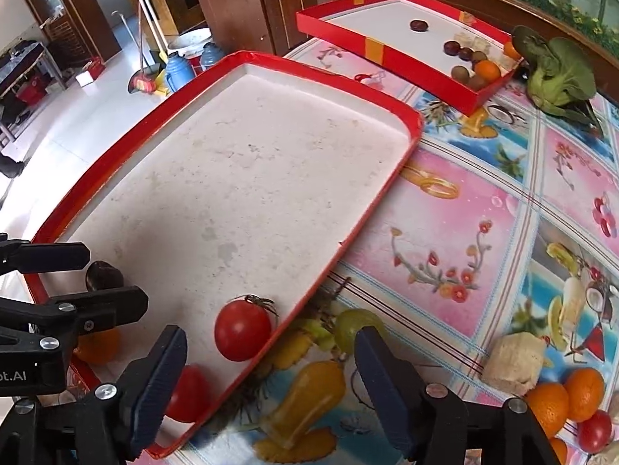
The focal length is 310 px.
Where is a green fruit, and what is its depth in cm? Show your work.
Position in the image: (353, 320)
Edges: (335, 339), (378, 316)
Size in pixels = √((378 - 335)² + (339 - 316)²) = 49 px
Real size ≈ 2.6 cm
Depth = focal length · real size / size in pixels = 310 · 2.6 / 49 = 16.4 cm
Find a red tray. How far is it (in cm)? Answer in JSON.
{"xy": [377, 15], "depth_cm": 34.5}
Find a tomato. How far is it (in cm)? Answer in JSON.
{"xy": [190, 398], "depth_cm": 14.2}
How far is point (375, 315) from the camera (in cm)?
15.5
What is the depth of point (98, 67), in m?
2.41
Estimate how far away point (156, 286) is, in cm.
19.8
